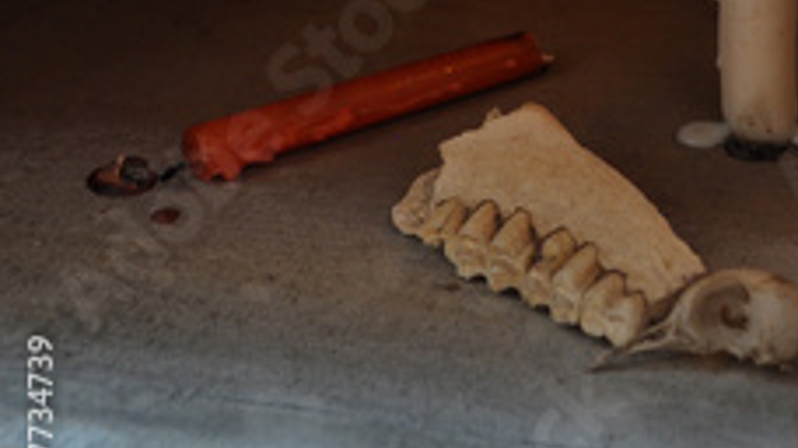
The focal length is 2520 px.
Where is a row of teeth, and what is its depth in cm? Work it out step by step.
Pixel: (537, 267)
Edges: (428, 215), (645, 323)
Size in pixels = sqrt((645 - 428)^2 + (323 - 215)^2) = 242 px
Physical size ≈ 4.9 cm
Depth = focal length * physical size / size in pixels = 2520 * 4.9 / 242 = 51.0 cm
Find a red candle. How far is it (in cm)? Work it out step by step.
Pixel: (355, 106)
Edges: (187, 155), (537, 50)
Size in pixels = sqrt((537 - 187)^2 + (155 - 50)^2) = 365 px
Physical size ≈ 8.4 cm
Depth = focal length * physical size / size in pixels = 2520 * 8.4 / 365 = 58.0 cm
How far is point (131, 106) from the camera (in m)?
0.594
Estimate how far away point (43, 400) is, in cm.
47.9
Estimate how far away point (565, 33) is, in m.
0.639
